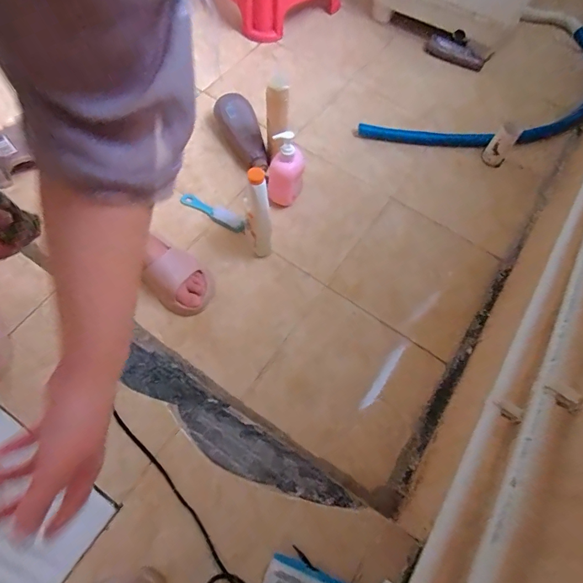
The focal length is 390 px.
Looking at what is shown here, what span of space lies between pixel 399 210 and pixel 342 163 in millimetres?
188

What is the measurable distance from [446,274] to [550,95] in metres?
0.74

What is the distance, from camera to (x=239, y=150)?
3.160 ft

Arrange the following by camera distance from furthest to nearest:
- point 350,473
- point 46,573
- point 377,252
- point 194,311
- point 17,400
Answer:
1. point 377,252
2. point 194,311
3. point 350,473
4. point 17,400
5. point 46,573

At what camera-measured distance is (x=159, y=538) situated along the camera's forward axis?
49.1cm

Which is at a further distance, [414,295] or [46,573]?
[414,295]

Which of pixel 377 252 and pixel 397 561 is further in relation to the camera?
pixel 377 252

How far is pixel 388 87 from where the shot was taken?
1147 millimetres

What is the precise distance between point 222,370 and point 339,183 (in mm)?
524

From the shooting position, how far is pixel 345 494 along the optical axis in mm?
529

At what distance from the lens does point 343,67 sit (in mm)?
1163

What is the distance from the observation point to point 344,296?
813mm

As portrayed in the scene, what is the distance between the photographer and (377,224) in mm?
899

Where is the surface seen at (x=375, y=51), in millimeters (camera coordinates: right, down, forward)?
(265, -758, 1219)

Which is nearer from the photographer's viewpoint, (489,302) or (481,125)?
(489,302)

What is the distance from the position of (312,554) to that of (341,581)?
0.143 feet

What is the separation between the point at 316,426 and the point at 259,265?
34.8cm

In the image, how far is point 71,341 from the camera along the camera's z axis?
0.27 m

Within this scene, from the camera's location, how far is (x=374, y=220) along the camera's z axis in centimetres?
90.0

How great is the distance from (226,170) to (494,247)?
2.177 feet

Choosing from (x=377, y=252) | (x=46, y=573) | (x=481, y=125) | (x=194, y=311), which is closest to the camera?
(x=46, y=573)

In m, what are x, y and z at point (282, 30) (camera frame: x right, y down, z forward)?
(-0.027, -0.818, 1.209)

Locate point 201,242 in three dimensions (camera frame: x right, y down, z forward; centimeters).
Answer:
(-20.2, -11.1, 86.6)
